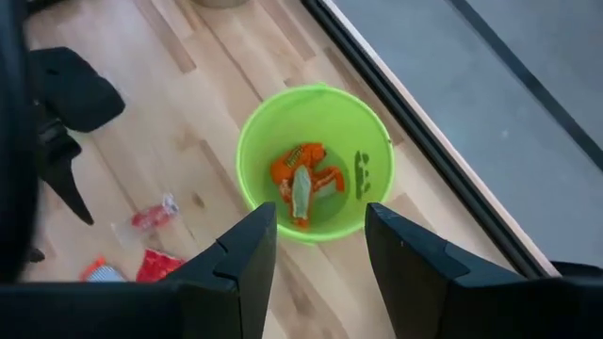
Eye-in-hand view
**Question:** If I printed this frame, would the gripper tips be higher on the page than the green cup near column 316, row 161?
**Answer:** No.

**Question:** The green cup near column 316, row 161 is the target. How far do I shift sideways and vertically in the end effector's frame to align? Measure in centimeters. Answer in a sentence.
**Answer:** It's 0.9 centimeters right and 7.2 centimeters down in the gripper's frame.

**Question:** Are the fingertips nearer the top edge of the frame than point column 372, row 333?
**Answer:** Yes.

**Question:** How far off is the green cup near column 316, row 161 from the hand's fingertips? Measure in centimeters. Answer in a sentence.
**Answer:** From the end effector fingertips to the green cup near column 316, row 161 it is 27.7 centimeters.

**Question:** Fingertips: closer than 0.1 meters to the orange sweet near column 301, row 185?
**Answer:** no

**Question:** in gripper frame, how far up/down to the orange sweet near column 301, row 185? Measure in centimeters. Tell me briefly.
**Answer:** It's 8.8 centimeters down in the gripper's frame.

